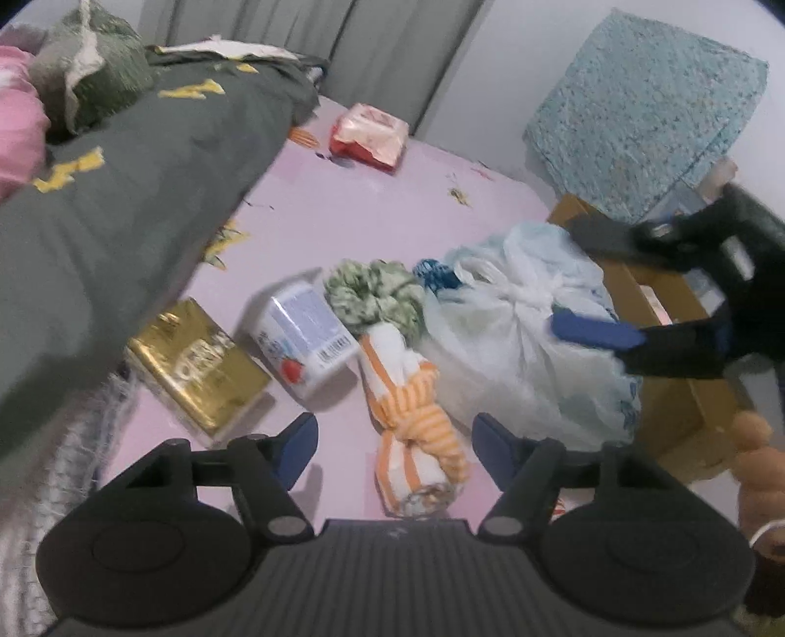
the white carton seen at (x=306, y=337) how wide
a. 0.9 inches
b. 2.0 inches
b. 2.0 inches

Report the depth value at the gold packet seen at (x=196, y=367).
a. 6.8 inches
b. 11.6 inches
a. 6.8 inches

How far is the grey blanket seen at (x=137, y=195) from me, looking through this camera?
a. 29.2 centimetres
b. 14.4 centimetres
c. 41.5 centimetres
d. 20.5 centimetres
d. 20.5 centimetres

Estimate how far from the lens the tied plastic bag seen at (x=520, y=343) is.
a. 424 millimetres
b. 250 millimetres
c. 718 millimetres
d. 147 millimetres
b. 250 millimetres

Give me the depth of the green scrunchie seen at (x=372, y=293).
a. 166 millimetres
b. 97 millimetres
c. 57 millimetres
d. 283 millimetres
d. 283 millimetres

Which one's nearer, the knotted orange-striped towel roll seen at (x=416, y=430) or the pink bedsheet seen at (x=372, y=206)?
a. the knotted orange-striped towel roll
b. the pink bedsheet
a. the knotted orange-striped towel roll

